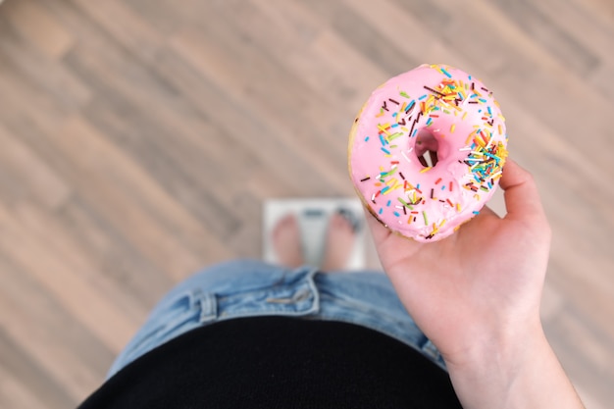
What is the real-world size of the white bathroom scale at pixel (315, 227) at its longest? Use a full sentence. The maximum extent of the white bathroom scale at pixel (315, 227) is roughly 0.30 meters.
